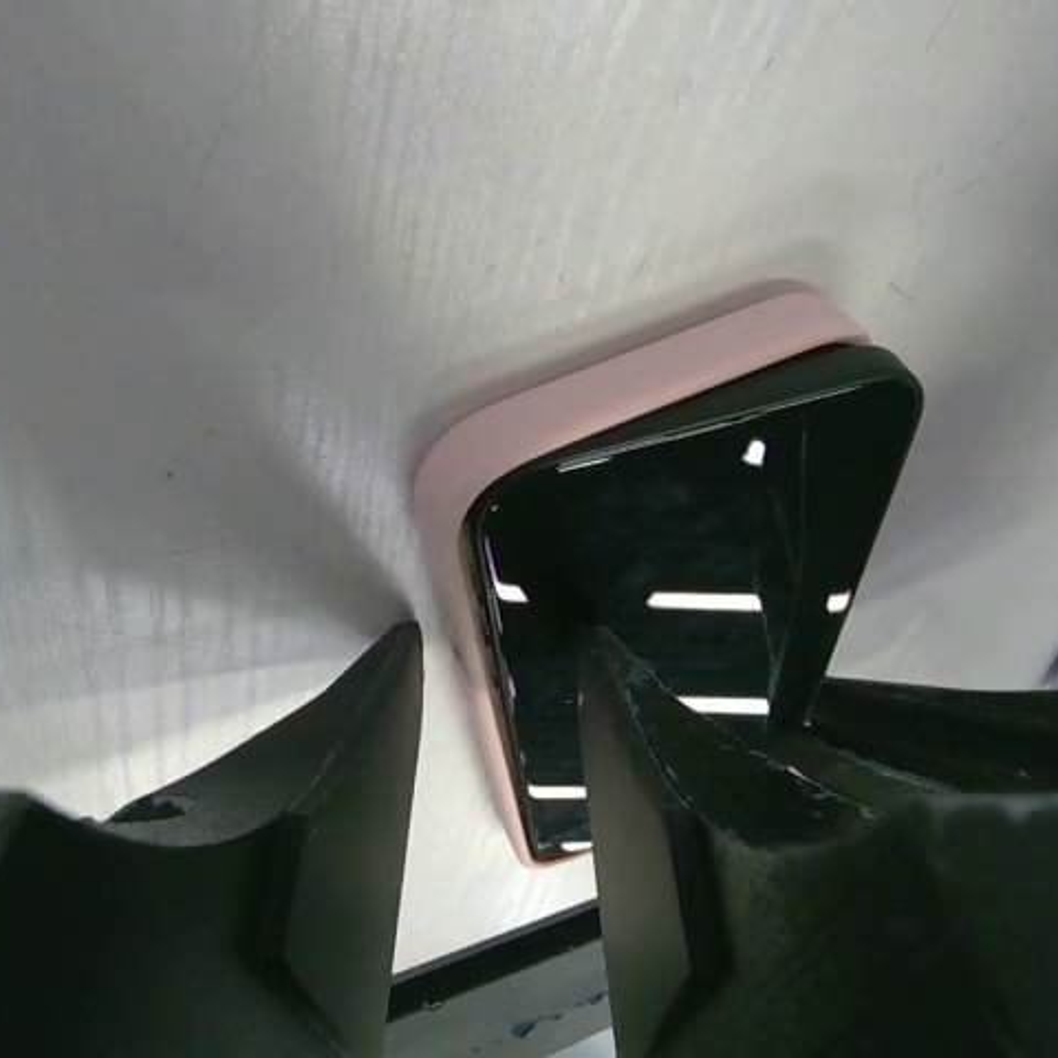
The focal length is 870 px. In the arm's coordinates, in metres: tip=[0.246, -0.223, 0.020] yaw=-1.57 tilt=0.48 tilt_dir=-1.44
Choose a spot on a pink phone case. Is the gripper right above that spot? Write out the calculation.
Pink phone case: at (514, 430)
Where the gripper would land: (498, 642)
Error right in the picture: about 0.004 m
Error up in the picture: about 0.045 m
Picture right, in the arm's axes = (cos(yaw), sin(yaw)) = (cos(-1.57), sin(-1.57)) = (0.001, -1.000)
Picture up, in the arm's axes = (-sin(yaw), cos(yaw)) = (1.000, 0.001)
Move = error right * picture right + error up * picture up = 0.004 * (0.001, -1.000) + 0.045 * (1.000, 0.001) = (0.045, -0.004) m
New position = tip + move = (0.246, -0.223) + (0.045, -0.004) = (0.291, -0.227) m
Length of the move = sqrt(0.045^2 + (-0.004)^2) = 0.045 m
Lined up (within 0.02 m)? 0.045 >= 0.02, so no
